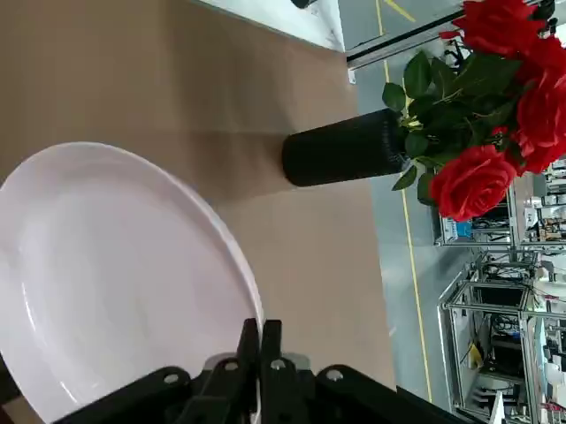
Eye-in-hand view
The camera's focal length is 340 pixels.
The camera is separated from point <207, 223> by 149 mm.
The camera is separated from point <335, 48> by 761 mm.
The camera is separated from point <233, 308> by 163 mm.
The camera is separated from point <248, 71> by 539 mm.
The camera is separated from point <254, 94> by 546 mm.
The camera is separated from point <112, 259> by 179 mm.
Measured in 3D, the distance from point <254, 94> to point <248, 71> is 36 mm.
